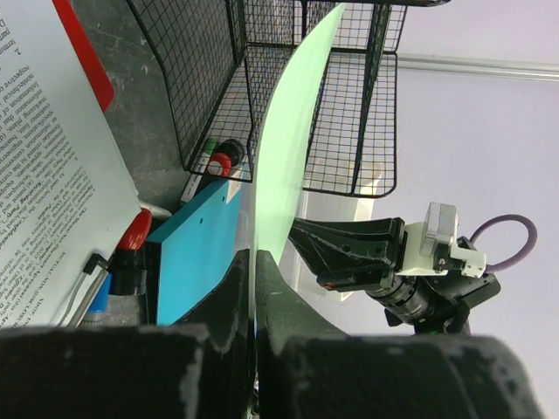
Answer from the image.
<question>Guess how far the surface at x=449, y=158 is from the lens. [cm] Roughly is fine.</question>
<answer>Approx. 92 centimetres.</answer>
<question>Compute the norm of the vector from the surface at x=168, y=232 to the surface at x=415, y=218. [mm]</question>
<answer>Approx. 681 millimetres.</answer>
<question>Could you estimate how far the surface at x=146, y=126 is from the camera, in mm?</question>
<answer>Approx. 363 millimetres.</answer>
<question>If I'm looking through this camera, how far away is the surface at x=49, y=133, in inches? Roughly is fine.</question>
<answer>Approx. 7 inches.</answer>
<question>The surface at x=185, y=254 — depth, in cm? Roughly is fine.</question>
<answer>Approx. 44 centimetres.</answer>
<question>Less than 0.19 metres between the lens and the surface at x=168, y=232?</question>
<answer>No.</answer>
